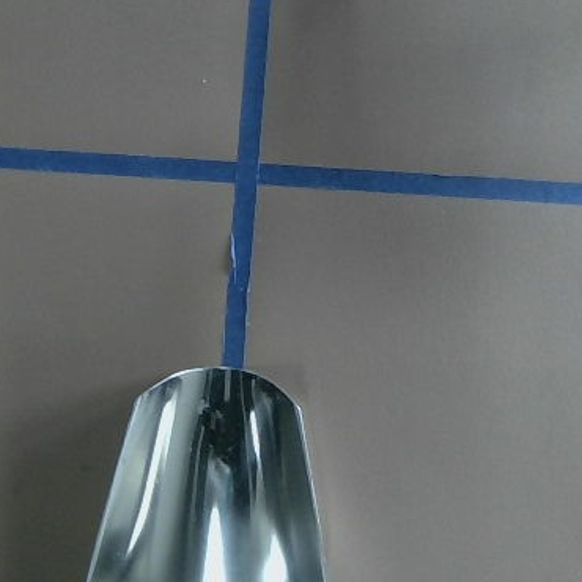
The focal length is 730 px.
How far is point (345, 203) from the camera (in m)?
0.33
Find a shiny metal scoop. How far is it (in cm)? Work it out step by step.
Pixel: (205, 570)
Endpoints: (104, 512), (315, 512)
Size in the image = 315 - 104 = 211 px
Actual size ≈ 8.8 cm
Distance from the camera = focal length × actual size / size in the image = 730 × 8.8 / 211 = 30.4 cm
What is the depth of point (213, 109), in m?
0.34
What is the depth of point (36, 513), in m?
0.33
